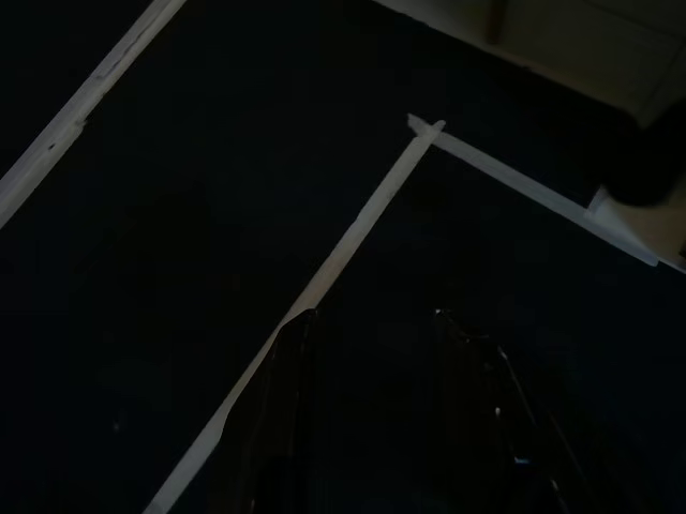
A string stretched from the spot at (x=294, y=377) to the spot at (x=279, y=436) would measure 0.013 m.
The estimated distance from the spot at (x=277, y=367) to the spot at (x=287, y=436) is 0.016 m.
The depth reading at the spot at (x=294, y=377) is 0.076 m.
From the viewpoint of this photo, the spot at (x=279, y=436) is 0.064 m away.
